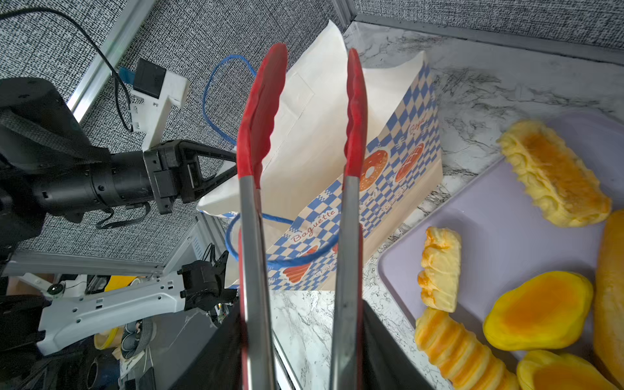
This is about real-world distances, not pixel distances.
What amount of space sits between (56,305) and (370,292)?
528mm

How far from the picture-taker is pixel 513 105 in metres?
0.372

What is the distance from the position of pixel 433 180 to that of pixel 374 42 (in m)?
0.419

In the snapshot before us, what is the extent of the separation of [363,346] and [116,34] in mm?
625

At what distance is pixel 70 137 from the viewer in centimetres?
20.0

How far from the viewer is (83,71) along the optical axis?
0.444m

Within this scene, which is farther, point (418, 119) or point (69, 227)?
point (69, 227)

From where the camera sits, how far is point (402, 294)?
36.9 centimetres

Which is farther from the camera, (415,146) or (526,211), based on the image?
(526,211)

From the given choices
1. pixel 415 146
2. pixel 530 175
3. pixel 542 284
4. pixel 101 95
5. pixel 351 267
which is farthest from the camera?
pixel 101 95

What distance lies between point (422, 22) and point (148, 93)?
62.5cm

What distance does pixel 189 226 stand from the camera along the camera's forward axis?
77.8cm

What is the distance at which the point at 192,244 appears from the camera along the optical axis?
74.1cm

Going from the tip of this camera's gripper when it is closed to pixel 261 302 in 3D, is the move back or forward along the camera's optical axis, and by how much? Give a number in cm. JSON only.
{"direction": "back", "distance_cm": 1.7}

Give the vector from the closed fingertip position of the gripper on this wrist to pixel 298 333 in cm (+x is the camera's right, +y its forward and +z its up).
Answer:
(-0.8, 35.2, -23.0)

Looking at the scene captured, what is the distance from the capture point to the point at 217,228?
0.689 m

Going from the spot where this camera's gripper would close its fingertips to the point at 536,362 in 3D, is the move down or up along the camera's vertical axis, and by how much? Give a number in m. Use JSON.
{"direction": "down", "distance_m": 0.128}

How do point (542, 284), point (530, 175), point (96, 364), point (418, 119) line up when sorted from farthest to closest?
point (96, 364), point (530, 175), point (542, 284), point (418, 119)

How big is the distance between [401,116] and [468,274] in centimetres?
28.4

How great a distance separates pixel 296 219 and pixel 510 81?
18.33 inches

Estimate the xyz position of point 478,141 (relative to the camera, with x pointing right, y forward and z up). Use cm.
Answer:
(30.9, 38.3, 7.6)

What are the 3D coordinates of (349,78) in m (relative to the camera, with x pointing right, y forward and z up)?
(0.025, 0.118, 0.055)

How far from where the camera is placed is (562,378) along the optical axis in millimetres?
226

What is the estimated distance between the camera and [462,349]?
0.278 metres

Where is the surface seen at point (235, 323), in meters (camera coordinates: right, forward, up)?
(-0.024, 0.077, -0.045)

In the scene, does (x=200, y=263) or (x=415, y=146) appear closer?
(x=415, y=146)

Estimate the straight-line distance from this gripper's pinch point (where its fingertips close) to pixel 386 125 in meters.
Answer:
0.151
